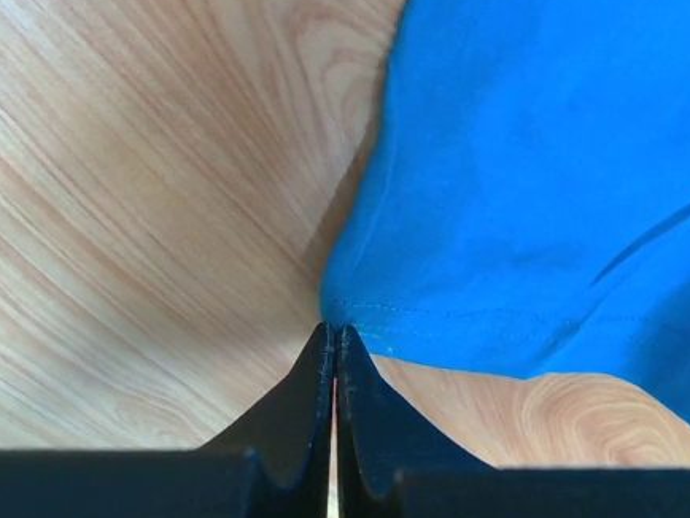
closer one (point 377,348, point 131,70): Point 131,70.
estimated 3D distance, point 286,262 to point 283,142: 2.9 centimeters.
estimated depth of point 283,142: 12.8 centimeters.
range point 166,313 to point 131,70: 5.3 centimeters.
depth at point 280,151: 12.9 centimeters.
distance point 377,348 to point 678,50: 10.1 centimeters.
